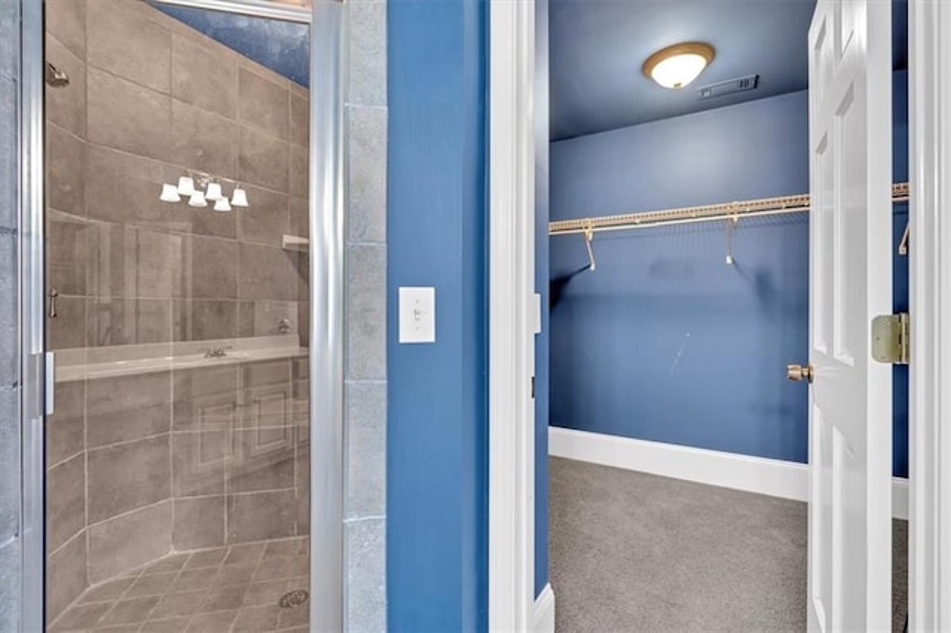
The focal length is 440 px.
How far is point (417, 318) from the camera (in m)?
0.954
